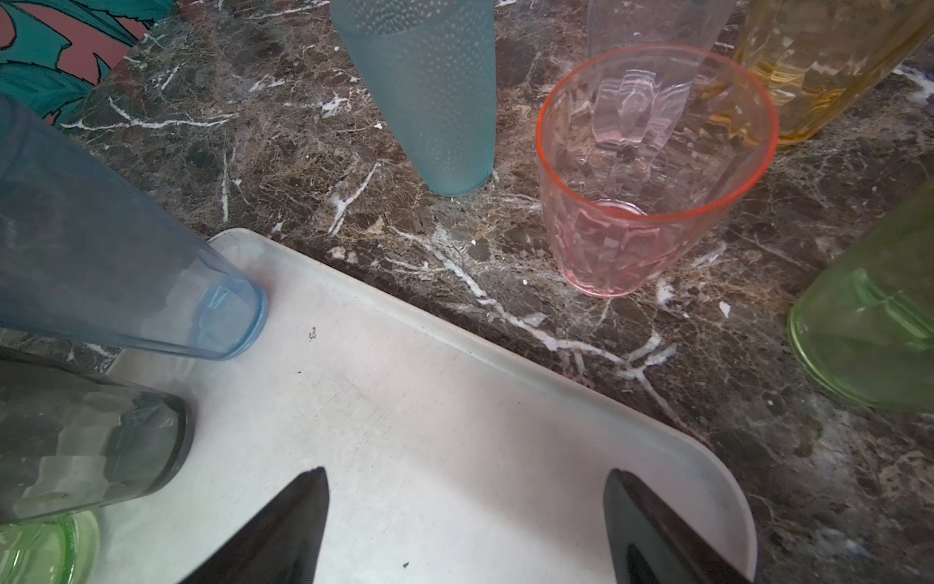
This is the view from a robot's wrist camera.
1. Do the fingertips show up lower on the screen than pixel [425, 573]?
No.
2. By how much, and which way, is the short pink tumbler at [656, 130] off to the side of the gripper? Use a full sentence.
The left-right offset of the short pink tumbler at [656, 130] with respect to the end effector is 3.8 inches to the right.
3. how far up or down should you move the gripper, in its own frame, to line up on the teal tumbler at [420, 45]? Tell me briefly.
Move the gripper 4.6 inches up.
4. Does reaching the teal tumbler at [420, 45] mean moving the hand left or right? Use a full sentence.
Horizontally, the teal tumbler at [420, 45] is offset from the gripper to the left.
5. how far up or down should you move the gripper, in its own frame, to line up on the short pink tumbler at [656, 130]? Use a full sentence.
Looking through the wrist camera, the vertical separation between the gripper's forward line and the short pink tumbler at [656, 130] is 3.4 inches up.
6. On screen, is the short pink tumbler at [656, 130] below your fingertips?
No.
